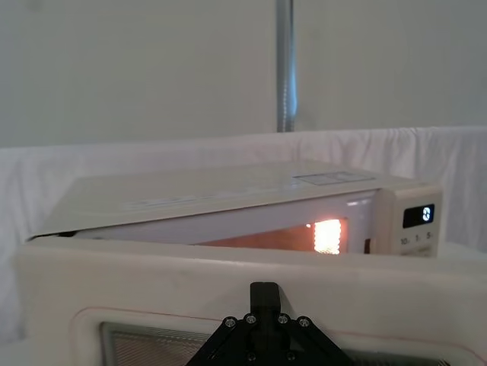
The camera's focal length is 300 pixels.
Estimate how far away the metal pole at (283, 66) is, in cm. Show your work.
True size ≈ 6.0 cm
Edges: (276, 66), (295, 66)
Apparent size = 295 - 276 = 19 px
Depth = focal length * true size / apparent size = 300 * 6.0 / 19 = 94.7 cm
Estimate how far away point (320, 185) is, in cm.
36.7
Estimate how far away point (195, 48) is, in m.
0.81
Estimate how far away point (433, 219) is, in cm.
37.3
